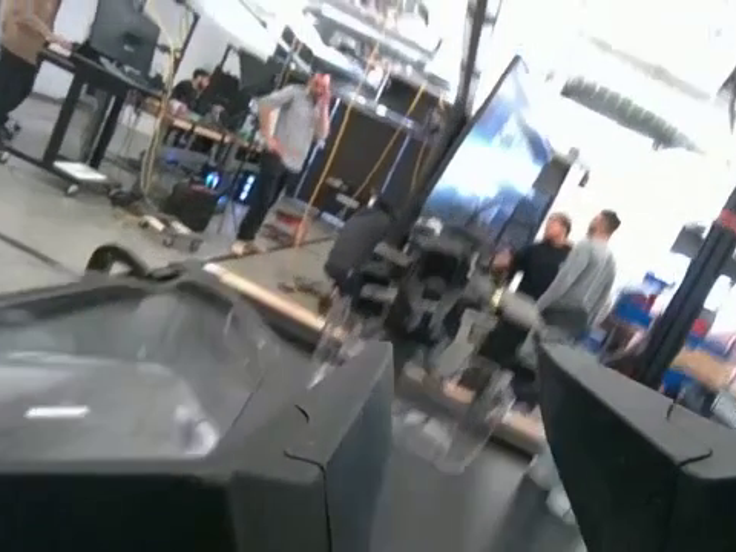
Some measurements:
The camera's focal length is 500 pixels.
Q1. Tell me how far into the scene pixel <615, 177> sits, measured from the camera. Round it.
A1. 4.4 meters

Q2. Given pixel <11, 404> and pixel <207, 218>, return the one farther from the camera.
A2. pixel <207, 218>

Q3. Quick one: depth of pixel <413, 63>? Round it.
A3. 5.1 meters

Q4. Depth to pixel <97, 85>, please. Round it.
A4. 3.8 meters

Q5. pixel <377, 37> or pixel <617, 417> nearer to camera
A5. pixel <617, 417>

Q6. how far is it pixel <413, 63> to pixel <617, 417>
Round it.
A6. 5.5 meters

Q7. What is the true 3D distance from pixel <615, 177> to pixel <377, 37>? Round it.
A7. 2.7 meters

